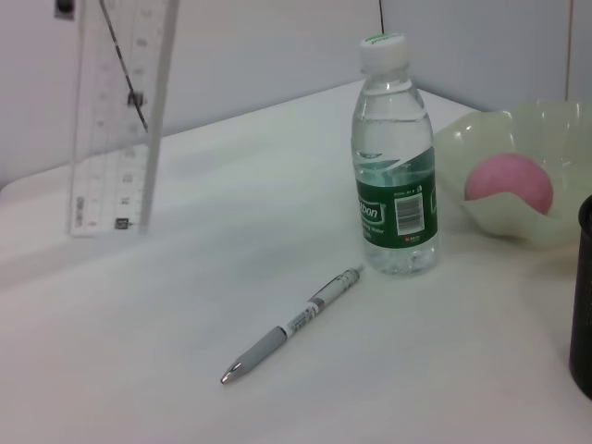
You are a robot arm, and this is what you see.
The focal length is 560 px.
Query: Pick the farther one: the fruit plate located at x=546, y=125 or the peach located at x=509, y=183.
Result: The fruit plate.
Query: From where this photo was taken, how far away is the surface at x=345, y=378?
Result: 36.2 cm.
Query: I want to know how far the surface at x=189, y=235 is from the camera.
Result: 56.7 cm.
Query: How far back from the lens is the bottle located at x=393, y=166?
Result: 39.7 cm.
